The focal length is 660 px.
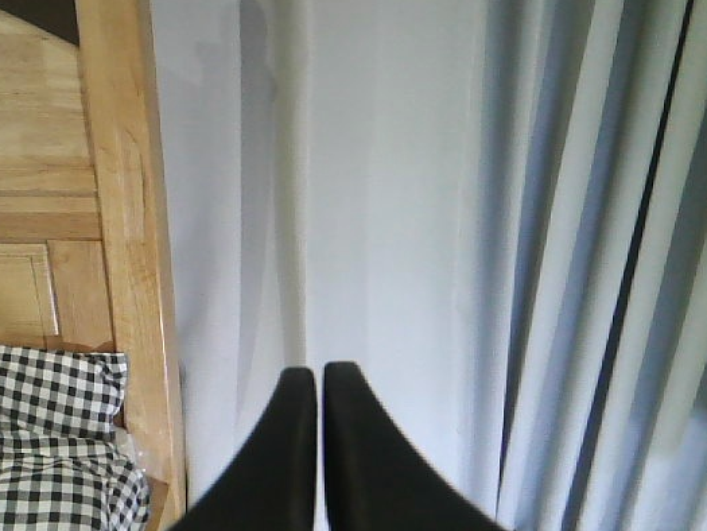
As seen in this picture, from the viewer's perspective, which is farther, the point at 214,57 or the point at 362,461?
the point at 214,57

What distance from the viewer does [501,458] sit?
1.122m

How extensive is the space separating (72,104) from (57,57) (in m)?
0.048

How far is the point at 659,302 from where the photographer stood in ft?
3.480

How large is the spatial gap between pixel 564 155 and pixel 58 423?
711 mm

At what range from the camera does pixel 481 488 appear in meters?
1.119

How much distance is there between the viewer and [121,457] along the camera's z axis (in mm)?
760

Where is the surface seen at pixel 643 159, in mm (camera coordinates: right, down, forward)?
(386, -142, 921)

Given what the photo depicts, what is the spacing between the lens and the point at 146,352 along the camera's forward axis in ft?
2.550

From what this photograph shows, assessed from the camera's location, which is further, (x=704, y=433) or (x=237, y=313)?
(x=704, y=433)

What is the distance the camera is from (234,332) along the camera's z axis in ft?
2.940

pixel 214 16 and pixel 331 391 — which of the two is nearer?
pixel 331 391

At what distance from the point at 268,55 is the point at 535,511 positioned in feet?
2.937

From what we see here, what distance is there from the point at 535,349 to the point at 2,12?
81.7 centimetres

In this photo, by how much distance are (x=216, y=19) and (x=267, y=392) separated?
1.590 ft

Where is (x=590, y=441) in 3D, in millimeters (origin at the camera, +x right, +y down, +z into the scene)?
(383, 285, 1129)

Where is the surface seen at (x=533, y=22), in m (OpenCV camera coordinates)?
(0.222, -0.300, 0.833)

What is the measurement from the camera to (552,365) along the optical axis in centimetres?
107.4

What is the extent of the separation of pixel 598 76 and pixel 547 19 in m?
0.099

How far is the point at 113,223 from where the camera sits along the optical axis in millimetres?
716

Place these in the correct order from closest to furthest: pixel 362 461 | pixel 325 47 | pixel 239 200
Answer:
pixel 362 461
pixel 325 47
pixel 239 200

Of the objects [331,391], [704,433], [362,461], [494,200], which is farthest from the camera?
[704,433]

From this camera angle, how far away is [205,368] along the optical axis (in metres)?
0.893
